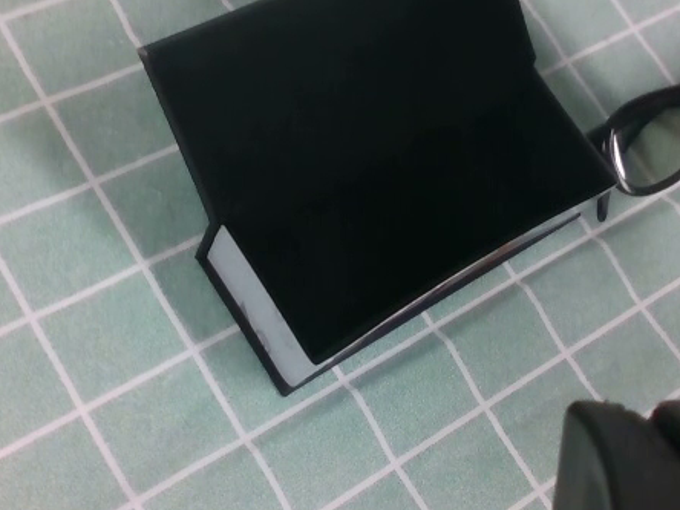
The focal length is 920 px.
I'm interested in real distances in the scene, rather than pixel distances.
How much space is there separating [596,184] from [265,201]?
0.146m

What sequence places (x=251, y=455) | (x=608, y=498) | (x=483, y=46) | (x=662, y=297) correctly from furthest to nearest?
(x=662, y=297)
(x=483, y=46)
(x=251, y=455)
(x=608, y=498)

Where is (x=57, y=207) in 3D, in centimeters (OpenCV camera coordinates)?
(-11.0, -1.9, 35.7)

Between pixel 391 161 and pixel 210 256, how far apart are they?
8.0 cm

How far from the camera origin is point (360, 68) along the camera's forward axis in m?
0.350

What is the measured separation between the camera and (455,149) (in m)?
0.376

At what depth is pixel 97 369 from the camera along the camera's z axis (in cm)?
33.8

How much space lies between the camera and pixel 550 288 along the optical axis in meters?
0.412

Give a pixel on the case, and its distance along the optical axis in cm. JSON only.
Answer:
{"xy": [383, 172], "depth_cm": 36.1}

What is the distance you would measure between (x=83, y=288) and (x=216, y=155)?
0.255 feet

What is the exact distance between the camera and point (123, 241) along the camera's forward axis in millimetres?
360

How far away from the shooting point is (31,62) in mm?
375

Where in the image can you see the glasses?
(659, 143)

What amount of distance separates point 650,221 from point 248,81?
8.56 inches

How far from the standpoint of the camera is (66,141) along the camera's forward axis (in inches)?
14.47

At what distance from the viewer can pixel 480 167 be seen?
14.84 inches

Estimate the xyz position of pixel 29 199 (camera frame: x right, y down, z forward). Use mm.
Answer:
(-120, -21, 354)

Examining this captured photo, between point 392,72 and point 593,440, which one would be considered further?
point 392,72

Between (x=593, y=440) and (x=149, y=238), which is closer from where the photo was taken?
(x=593, y=440)
